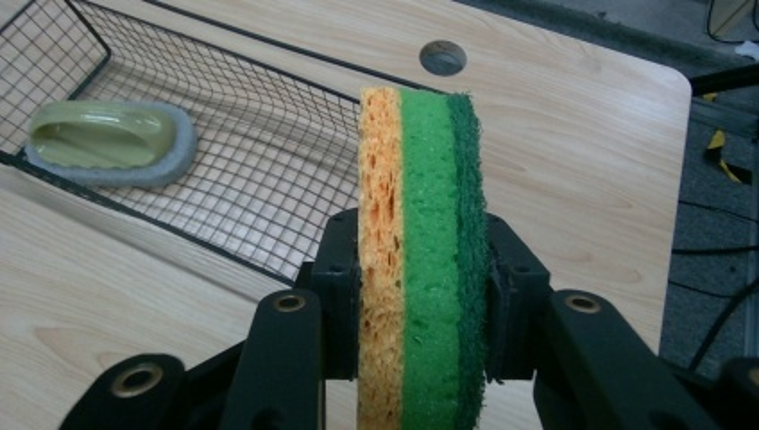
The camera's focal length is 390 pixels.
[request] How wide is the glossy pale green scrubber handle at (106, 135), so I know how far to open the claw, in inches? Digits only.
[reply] 2.1
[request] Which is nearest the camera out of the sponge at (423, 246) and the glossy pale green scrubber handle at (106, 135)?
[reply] sponge
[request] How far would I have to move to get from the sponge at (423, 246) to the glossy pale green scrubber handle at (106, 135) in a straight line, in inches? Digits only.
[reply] 13.5
